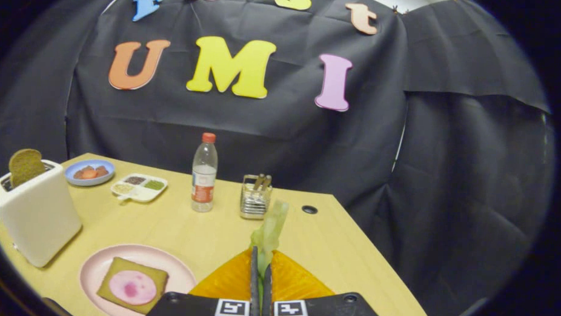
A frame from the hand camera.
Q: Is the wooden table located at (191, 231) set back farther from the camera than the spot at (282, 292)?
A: Yes.
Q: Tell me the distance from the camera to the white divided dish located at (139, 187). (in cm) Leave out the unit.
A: 47.6
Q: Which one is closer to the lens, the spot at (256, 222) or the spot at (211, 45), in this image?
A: spot at (256, 222)
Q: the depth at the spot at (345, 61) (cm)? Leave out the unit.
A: 79.1
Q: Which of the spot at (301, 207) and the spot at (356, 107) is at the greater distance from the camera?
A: spot at (356, 107)
